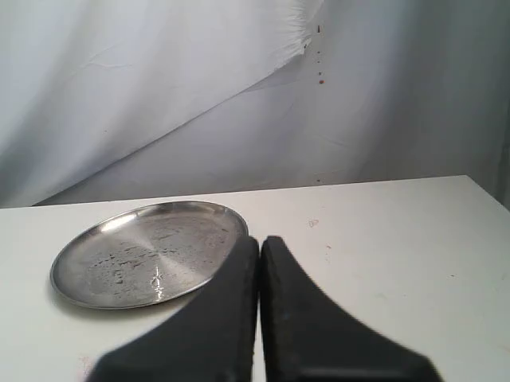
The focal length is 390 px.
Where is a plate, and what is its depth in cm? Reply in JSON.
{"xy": [152, 251], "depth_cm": 55.7}
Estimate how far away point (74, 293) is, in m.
0.476
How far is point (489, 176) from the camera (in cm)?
93.7
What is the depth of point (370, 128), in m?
0.909
